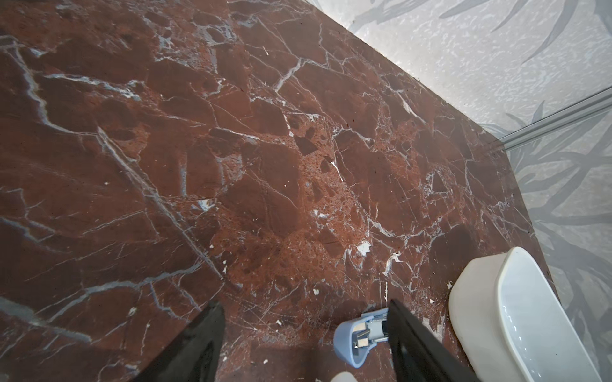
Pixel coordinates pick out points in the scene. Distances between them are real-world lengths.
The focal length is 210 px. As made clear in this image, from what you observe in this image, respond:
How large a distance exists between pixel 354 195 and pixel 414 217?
0.367 ft

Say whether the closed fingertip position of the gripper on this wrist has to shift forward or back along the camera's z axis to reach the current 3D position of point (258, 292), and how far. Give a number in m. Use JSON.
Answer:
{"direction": "forward", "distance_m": 0.083}

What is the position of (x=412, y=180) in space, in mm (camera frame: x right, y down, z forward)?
(170, -13, 340)

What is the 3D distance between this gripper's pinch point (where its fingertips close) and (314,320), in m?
0.12

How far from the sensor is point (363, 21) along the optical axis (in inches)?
16.48

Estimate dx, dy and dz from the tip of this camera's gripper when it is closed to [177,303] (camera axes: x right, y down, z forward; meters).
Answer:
(-0.089, 0.023, 0.056)

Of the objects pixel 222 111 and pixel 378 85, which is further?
pixel 378 85

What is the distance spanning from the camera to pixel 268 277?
0.19 metres

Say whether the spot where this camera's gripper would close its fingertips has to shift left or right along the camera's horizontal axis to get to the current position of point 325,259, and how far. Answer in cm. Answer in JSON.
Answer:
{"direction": "right", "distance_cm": 2.2}

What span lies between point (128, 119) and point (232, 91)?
0.319 ft

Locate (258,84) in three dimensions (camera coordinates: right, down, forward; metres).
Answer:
(-0.054, -0.115, 0.250)

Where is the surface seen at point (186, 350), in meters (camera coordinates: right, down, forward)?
(-0.037, 0.048, 0.068)

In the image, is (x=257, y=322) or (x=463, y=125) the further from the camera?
(x=463, y=125)

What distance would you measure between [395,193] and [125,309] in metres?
0.31

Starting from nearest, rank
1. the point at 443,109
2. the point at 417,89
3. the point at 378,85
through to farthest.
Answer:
the point at 378,85 → the point at 417,89 → the point at 443,109

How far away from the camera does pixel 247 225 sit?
0.19 metres

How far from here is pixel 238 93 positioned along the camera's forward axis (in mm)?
232

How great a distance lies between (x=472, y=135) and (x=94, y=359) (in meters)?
0.71

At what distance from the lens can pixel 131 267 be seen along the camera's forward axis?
0.473 ft

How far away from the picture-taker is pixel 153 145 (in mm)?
175

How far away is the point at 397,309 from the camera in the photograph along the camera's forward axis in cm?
8.5

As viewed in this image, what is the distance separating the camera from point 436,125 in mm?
448

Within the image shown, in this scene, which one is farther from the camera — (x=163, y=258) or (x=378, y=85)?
(x=378, y=85)

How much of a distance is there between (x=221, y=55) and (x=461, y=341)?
0.42 metres

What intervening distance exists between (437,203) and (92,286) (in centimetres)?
41.5

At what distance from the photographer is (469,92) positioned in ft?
1.79

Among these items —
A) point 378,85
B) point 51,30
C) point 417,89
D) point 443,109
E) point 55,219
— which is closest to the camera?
point 55,219
